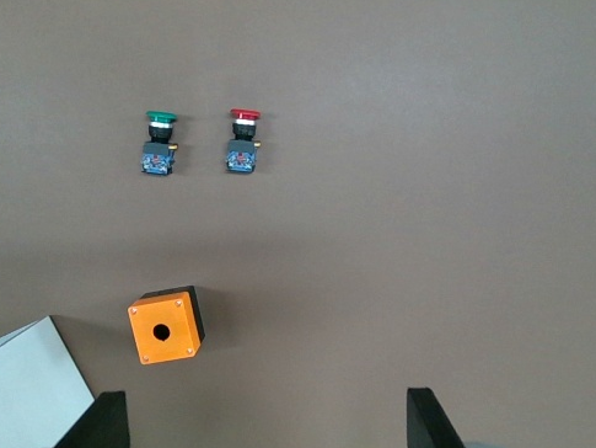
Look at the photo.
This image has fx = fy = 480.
Work out how far the orange box at (164, 326) is from the point at (107, 90).
A: 12 in
B: 44 in
C: 23 in
A
Work out how far the point at (151, 90) is from the point at (574, 126).
A: 22 in
B: 9 in
C: 14 in
D: 34 in
A
what is distance of the orange box at (164, 326) to the camera
A: 24 in
B: 51 in
C: 11 in
D: 5 in
A
Find the distance between the point at (262, 91) and the camera.
A: 15 in
B: 9 in
C: 24 in
D: 39 in
C
What's the z-distance of the point at (574, 126) from the camera?
A: 16 in
B: 24 in
C: 36 in
B
Not the pixel distance, the real one: how far is the point at (262, 91) from the point at (130, 412)?
A: 39 in
B: 19 in
C: 77 in
B
From where this photo was taken, how far away is the point at (578, 288)?
A: 25 in
B: 44 in
C: 14 in
D: 8 in
A
Find the depth of the point at (130, 412).
A: 27 in
B: 13 in
C: 54 in
A
